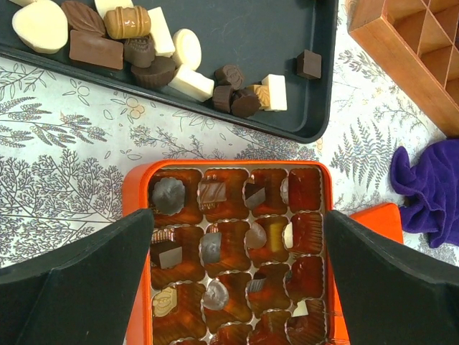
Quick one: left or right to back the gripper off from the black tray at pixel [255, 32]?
left
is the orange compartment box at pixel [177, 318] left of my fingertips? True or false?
true
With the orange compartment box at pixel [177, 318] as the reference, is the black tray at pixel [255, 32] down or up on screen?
up
